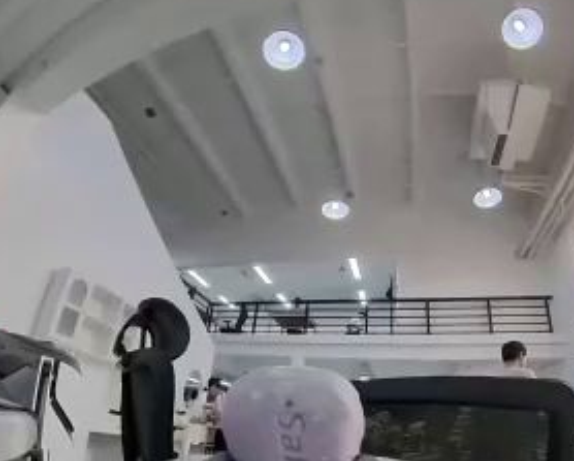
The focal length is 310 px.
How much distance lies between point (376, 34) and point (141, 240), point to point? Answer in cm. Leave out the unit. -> 413.1
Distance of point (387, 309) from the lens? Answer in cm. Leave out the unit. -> 537.3
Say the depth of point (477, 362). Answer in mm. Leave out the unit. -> 4347
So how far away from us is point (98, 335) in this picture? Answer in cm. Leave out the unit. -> 251.5
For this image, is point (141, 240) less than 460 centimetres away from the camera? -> yes
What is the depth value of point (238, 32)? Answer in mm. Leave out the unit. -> 4347
